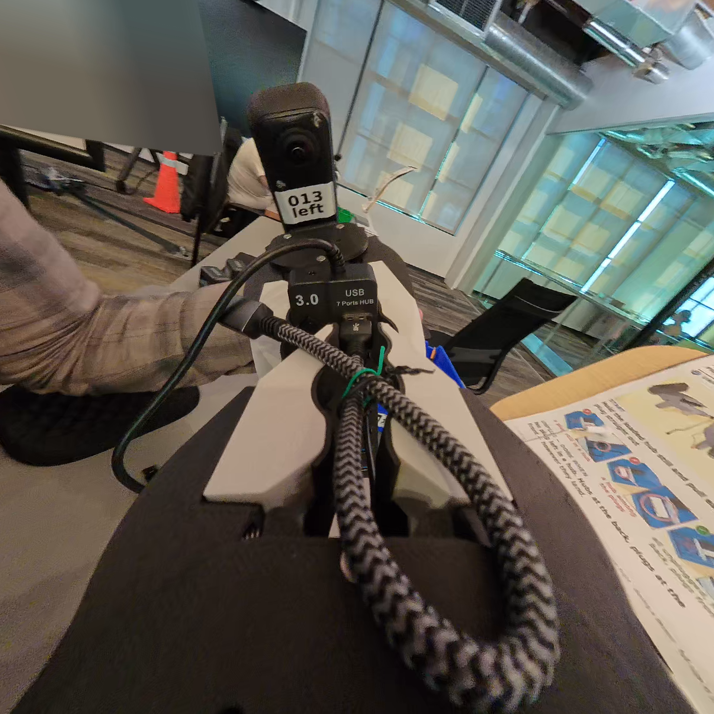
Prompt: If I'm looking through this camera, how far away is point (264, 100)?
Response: 0.16 m

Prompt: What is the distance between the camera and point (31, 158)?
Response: 2.77 m

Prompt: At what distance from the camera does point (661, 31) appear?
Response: 2.32 m

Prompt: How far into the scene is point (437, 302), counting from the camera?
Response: 4.18 m

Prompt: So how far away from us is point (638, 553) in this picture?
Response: 0.21 m

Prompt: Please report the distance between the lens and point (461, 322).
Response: 3.82 m

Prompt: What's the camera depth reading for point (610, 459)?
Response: 0.27 m

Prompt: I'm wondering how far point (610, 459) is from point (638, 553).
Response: 0.08 m

